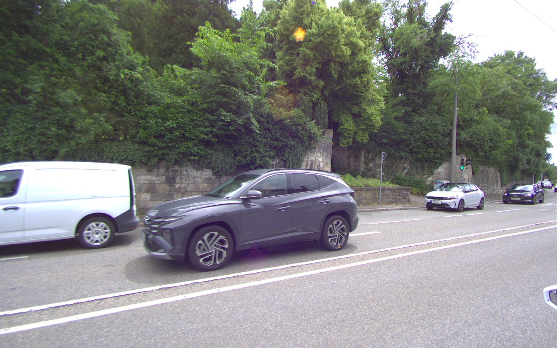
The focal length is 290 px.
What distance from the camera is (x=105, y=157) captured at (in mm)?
9767

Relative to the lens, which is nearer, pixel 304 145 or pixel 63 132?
pixel 63 132

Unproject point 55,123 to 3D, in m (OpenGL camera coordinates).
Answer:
(-7.14, 1.61, -9.06)

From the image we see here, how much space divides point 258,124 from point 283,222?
759cm

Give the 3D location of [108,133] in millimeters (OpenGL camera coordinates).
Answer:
(-5823, 1377, -9643)

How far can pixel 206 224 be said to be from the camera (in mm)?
4843

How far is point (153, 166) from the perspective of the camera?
10.6 m

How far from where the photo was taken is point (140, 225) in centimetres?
662

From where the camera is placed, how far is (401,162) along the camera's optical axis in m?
24.6

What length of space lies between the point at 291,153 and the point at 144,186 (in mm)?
7900

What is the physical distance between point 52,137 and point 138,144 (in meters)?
2.44

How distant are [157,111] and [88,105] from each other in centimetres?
210

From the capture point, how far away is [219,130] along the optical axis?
11.9 metres

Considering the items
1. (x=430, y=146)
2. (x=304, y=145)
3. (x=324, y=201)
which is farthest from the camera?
(x=430, y=146)

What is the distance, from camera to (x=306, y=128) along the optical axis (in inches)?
542

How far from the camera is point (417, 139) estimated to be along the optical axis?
23506 millimetres

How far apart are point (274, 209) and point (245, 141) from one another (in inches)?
277

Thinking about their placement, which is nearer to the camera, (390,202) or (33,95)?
(33,95)

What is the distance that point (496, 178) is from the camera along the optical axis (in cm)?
2941

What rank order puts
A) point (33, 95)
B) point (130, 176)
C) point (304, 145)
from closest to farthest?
point (130, 176) → point (33, 95) → point (304, 145)

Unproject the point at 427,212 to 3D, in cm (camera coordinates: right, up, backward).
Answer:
(702, -167, -1369)

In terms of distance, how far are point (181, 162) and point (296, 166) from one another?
5.26 m

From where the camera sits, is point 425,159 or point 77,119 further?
point 425,159
